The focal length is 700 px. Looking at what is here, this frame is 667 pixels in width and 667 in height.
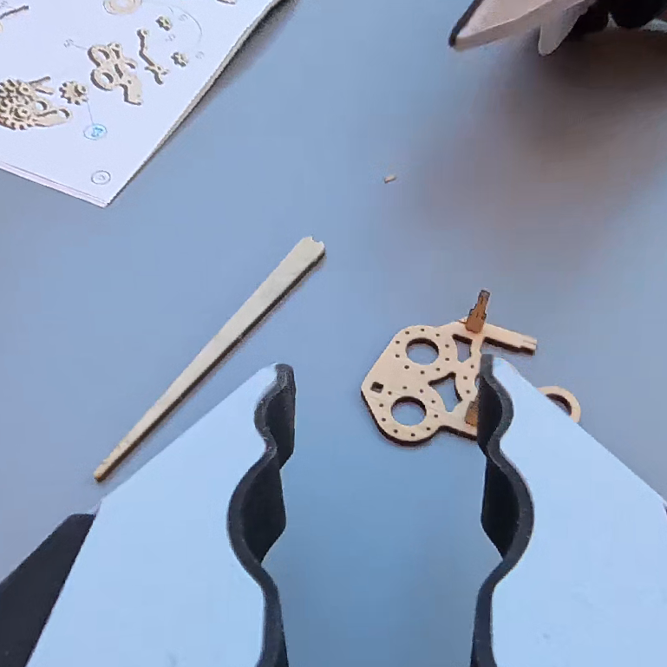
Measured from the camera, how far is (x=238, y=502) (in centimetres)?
9.5

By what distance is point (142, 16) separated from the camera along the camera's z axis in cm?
31.2

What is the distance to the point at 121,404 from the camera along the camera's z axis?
0.205 metres

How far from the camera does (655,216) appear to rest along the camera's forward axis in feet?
0.841

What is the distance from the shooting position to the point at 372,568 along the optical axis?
0.570 feet

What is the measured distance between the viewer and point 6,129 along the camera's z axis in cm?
27.6
